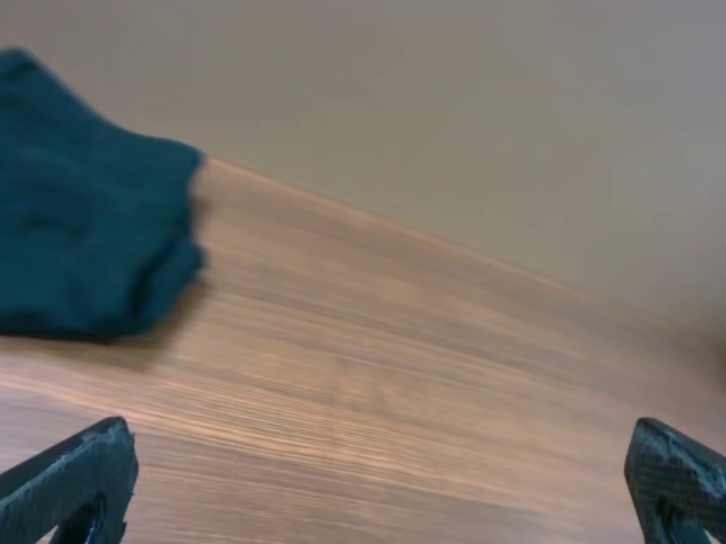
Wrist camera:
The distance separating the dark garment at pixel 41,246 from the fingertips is 0.296 m.
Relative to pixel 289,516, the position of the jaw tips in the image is higher.
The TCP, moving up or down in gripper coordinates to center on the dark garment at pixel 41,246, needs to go 0.053 m down.
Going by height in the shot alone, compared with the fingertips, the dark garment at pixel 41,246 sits higher.
